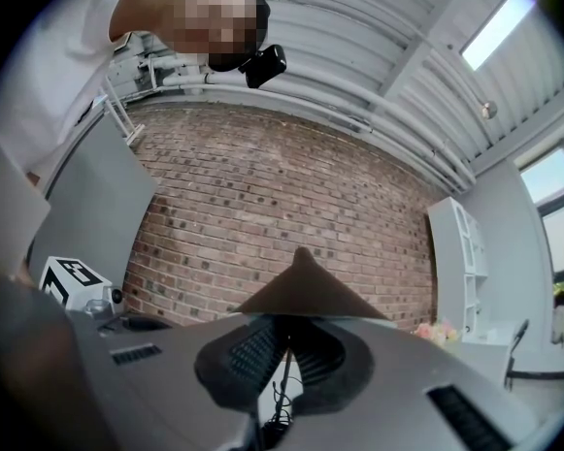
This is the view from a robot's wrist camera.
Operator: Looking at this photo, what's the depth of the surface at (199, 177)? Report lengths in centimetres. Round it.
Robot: 83 centimetres
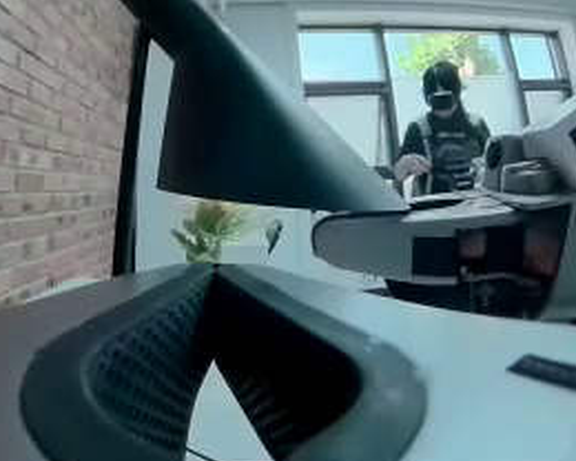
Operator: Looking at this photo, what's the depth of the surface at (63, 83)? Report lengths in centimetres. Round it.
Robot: 77 centimetres
